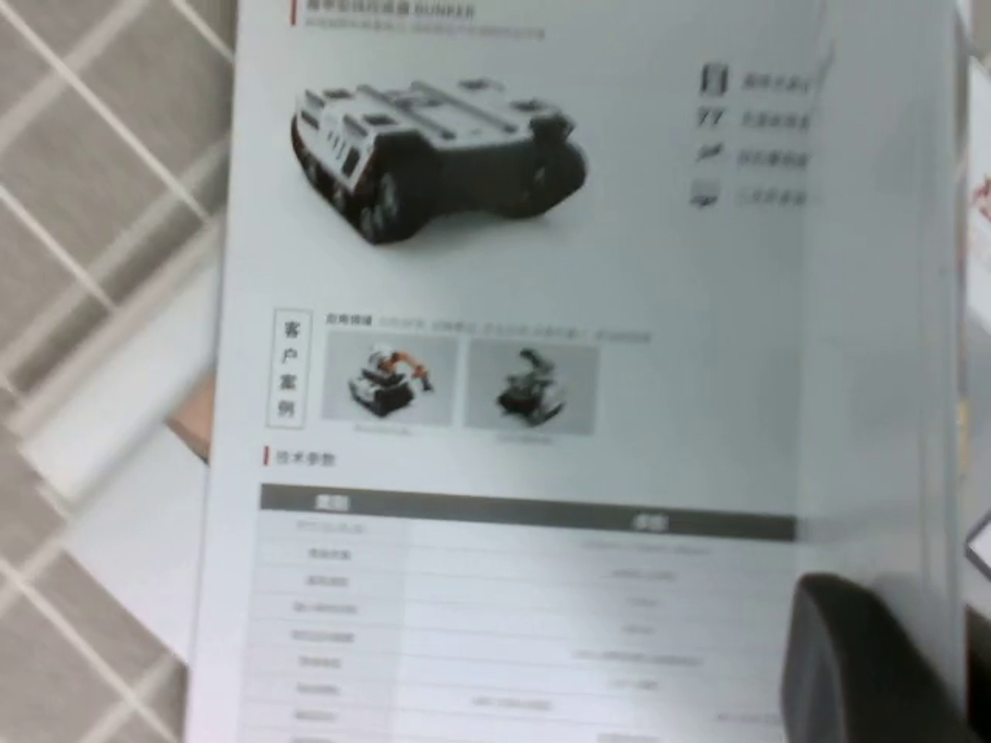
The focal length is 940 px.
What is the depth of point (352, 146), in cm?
25.9
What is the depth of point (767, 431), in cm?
26.1
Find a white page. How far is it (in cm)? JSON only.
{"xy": [449, 568], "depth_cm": 26.2}
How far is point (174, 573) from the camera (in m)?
0.27
